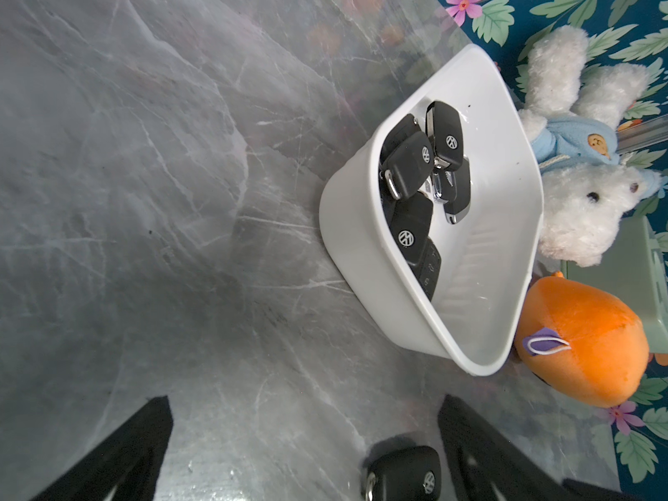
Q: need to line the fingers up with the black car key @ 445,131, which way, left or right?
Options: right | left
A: right
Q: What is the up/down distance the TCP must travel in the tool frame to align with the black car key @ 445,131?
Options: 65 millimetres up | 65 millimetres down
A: 65 millimetres up
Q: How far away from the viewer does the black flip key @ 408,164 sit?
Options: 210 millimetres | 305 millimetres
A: 210 millimetres
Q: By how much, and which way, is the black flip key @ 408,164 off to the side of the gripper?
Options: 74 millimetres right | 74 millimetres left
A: 74 millimetres right
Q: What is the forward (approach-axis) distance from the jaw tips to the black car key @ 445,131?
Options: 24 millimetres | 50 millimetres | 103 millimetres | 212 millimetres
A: 212 millimetres
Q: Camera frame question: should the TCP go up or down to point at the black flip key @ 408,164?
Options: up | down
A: up
